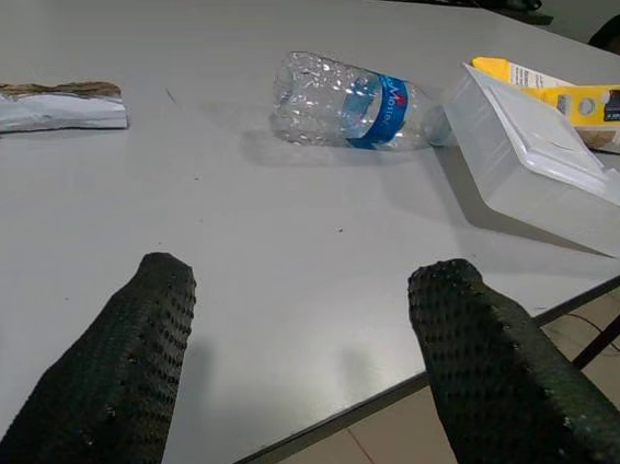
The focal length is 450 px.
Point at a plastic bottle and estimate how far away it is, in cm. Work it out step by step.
Position in the image: (332, 102)
Edge pixels: (355, 145), (365, 70)
Size in pixels = √((365 - 355)² + (145 - 70)²) = 76 px
True size ≈ 5.3 cm
Distance from the camera = focal length · true size / size in pixels = 450 · 5.3 / 76 = 31.4 cm
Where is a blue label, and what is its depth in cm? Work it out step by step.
Position in the image: (388, 123)
Edge pixels: (367, 148), (399, 80)
Size in pixels = √((399 - 367)² + (148 - 80)²) = 75 px
True size ≈ 5.1 cm
Distance from the camera = focal length · true size / size in pixels = 450 · 5.1 / 75 = 30.6 cm
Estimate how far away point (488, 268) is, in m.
0.24
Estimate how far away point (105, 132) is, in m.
0.28
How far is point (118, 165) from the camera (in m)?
0.26
